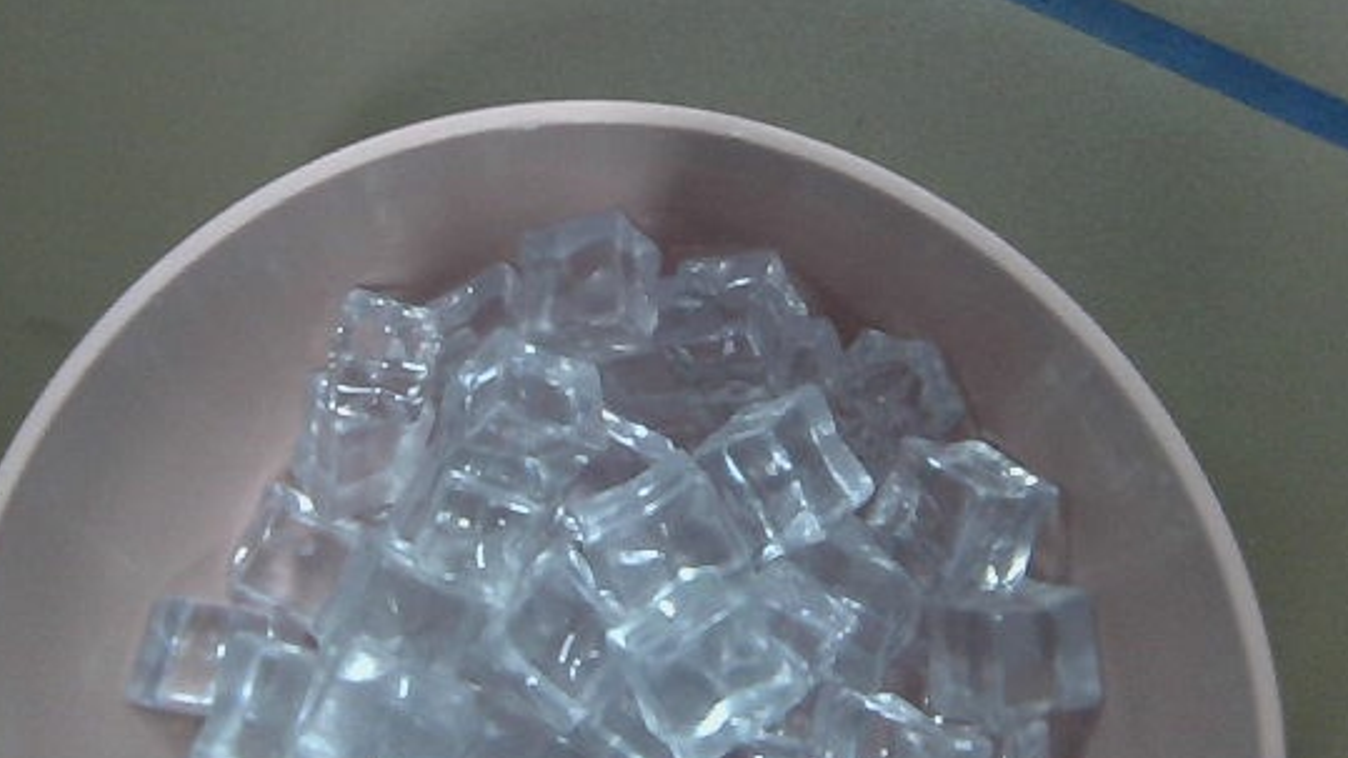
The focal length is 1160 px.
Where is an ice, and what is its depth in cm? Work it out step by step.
Location: (959, 511)
Opposite edges: (888, 476), (1029, 558)
Size in the image = √((1029 - 888)² + (558 - 476)²) = 163 px
Real size ≈ 2.9 cm
Distance = focal length × real size / size in the image = 1160 × 2.9 / 163 = 20.6 cm
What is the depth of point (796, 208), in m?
0.193
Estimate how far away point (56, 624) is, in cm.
19.7
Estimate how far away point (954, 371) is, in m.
0.216
